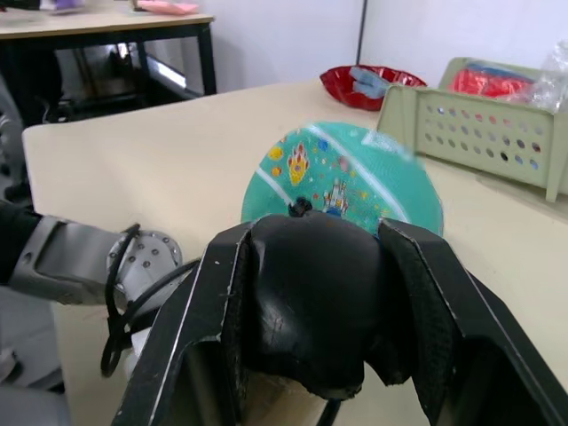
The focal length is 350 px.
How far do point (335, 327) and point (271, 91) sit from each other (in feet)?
2.719

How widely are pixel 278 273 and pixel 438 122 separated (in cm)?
52.1

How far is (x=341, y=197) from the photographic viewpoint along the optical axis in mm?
260

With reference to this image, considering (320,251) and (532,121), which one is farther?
(532,121)

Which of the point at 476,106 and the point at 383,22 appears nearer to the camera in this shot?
the point at 476,106

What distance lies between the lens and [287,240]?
0.254 feet

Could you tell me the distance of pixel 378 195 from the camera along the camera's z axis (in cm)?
23.5

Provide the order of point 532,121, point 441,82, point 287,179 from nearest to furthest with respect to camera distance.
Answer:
point 287,179
point 532,121
point 441,82

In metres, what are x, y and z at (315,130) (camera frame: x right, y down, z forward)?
(0.025, -0.063, 0.285)

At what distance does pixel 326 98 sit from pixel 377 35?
30.1cm

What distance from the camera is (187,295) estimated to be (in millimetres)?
63

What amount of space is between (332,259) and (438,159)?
0.546 metres

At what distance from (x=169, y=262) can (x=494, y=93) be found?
590 millimetres

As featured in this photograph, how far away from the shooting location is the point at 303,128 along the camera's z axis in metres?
0.296

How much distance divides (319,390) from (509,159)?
51.9 cm

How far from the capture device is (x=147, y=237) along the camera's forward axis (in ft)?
0.902

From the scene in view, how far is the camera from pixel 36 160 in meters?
0.557

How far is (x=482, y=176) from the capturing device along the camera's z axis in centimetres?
51.5

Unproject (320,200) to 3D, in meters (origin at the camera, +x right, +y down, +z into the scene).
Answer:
(0.028, -0.007, 0.276)

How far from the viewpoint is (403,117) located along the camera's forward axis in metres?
0.548

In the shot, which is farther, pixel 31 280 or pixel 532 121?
pixel 532 121

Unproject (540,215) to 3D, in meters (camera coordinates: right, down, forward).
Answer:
(0.326, 0.009, 0.440)

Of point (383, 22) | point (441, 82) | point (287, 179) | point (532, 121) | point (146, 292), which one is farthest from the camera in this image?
point (383, 22)
